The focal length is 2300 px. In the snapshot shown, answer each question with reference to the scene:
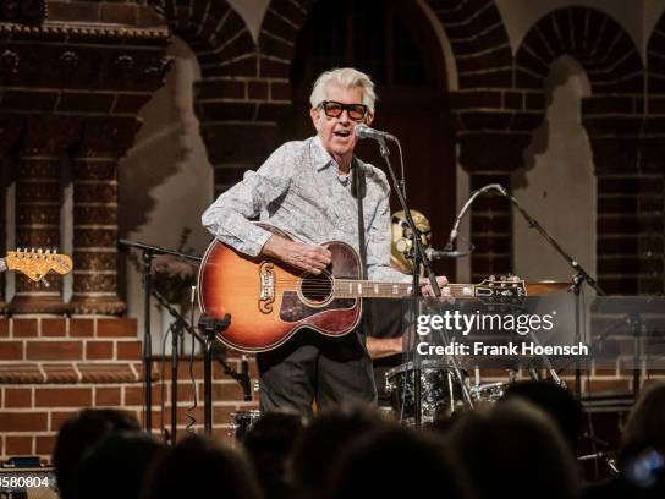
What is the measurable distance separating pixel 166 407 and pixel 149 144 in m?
2.24

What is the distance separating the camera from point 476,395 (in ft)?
40.9

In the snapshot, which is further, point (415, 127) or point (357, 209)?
point (415, 127)

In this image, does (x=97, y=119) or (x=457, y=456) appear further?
(x=97, y=119)

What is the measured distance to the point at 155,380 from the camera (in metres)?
14.3

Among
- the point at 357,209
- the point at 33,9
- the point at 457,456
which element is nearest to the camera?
the point at 457,456

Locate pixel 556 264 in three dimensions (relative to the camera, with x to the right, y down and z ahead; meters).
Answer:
(1.69, 0.11, 17.32)

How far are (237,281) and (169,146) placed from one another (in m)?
6.16

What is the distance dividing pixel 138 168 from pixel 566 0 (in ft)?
11.6

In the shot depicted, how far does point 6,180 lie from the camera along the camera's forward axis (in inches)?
572

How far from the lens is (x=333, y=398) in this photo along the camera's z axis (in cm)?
966

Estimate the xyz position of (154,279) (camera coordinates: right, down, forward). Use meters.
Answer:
(-1.16, 0.20, 15.04)

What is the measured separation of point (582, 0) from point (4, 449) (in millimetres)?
5819

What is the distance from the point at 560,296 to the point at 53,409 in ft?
14.6

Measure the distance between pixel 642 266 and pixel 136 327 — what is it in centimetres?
459

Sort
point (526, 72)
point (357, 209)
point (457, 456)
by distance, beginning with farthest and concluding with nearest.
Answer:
1. point (526, 72)
2. point (357, 209)
3. point (457, 456)

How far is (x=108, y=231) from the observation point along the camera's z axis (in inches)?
569

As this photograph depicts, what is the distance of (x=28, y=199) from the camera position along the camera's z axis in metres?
14.3

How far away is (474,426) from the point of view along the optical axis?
5.18 meters

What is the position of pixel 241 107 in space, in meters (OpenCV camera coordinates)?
(-0.62, -0.98, 15.78)

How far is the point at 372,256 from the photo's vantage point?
999 centimetres

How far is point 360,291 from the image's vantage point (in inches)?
383
